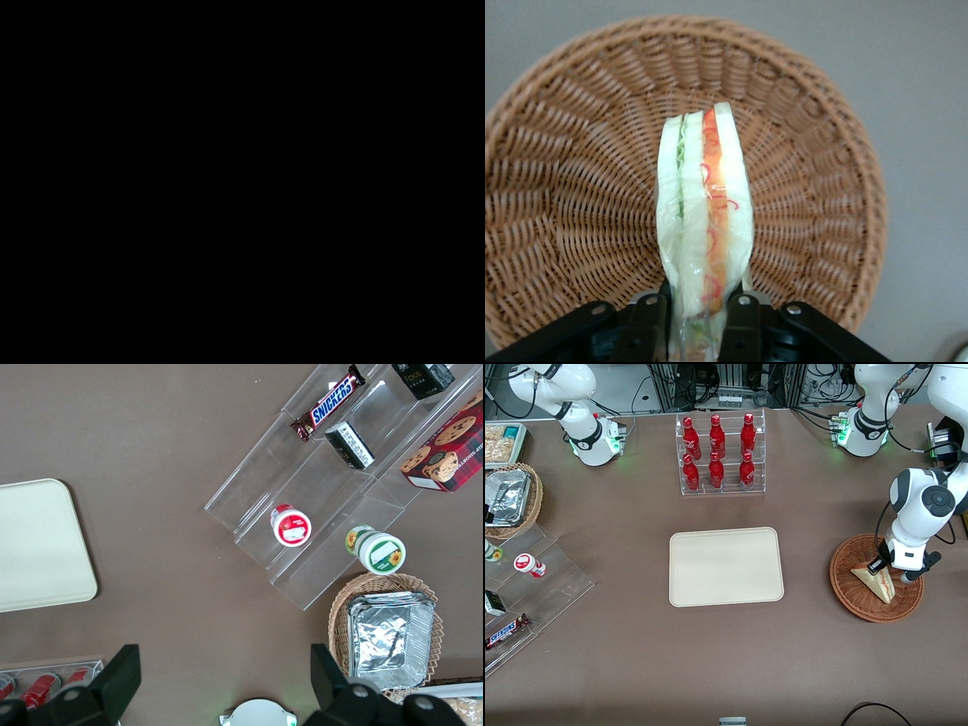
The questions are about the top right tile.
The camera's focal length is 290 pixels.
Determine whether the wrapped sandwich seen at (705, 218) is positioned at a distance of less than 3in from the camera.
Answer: no
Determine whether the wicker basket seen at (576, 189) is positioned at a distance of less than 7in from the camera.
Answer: no
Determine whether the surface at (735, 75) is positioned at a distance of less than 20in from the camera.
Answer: yes
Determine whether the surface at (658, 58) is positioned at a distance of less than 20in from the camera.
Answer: yes
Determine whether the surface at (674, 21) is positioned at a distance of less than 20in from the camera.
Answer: yes
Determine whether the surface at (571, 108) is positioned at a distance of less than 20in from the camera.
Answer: yes
